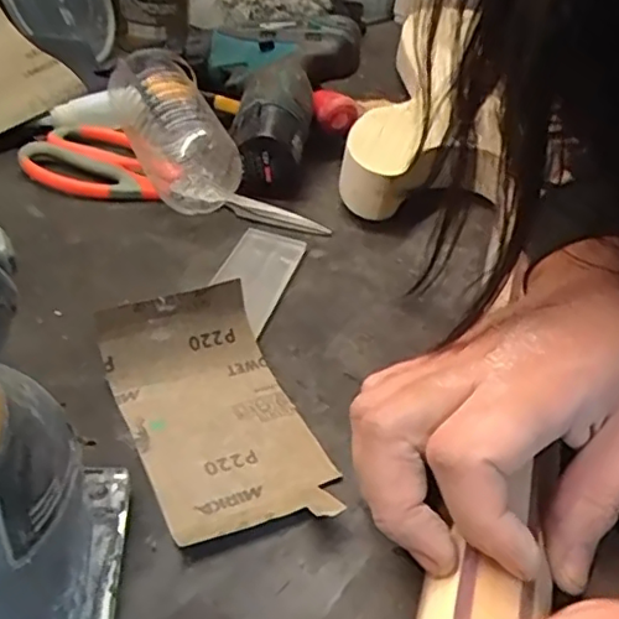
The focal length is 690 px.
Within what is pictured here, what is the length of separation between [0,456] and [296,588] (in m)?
0.123

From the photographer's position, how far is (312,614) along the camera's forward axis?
0.239 metres

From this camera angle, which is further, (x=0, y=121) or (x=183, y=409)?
(x=0, y=121)

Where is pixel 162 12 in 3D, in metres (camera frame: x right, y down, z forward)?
(-0.131, -0.264, 0.624)

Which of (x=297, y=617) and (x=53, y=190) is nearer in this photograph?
(x=297, y=617)

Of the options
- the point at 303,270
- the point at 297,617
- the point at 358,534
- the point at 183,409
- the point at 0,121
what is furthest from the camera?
the point at 0,121

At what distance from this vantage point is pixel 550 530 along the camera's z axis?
254 millimetres

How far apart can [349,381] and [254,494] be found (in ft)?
0.271

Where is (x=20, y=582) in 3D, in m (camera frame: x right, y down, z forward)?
(-0.071, 0.067, 0.168)

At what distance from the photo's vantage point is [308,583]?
0.248m

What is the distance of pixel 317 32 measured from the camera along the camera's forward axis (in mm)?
536

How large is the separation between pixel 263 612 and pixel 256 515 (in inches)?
1.45

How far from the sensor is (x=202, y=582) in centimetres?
24.2

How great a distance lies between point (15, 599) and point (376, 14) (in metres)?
0.811

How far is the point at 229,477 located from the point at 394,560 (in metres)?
0.073

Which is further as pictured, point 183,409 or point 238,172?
point 238,172

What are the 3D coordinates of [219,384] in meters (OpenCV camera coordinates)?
(-0.042, 0.035, 0.321)

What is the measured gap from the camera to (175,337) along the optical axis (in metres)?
0.320

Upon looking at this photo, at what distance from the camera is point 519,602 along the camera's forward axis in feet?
0.756

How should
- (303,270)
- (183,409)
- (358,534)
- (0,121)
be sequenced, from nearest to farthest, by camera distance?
(358,534) < (183,409) < (303,270) < (0,121)

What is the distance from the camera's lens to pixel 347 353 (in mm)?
353

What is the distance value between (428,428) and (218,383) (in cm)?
11.6

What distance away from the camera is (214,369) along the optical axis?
32.3 cm
